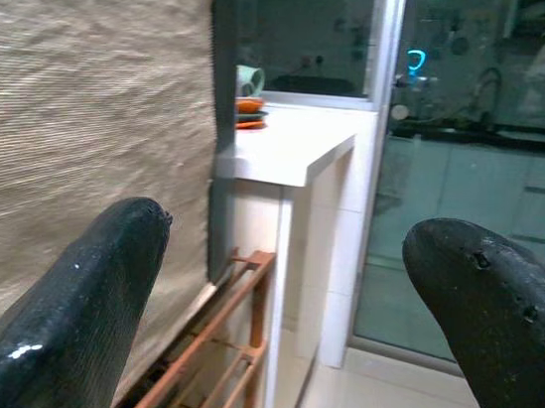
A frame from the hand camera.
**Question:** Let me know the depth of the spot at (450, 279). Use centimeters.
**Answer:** Its depth is about 8.4 centimeters.

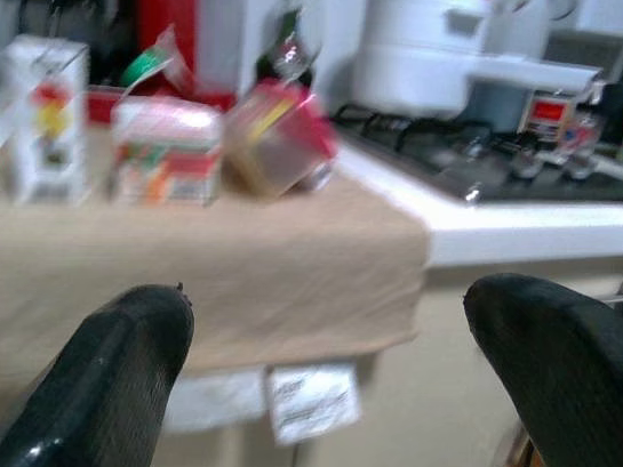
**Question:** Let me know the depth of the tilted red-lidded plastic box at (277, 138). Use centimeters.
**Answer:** Its depth is about 34.9 centimeters.

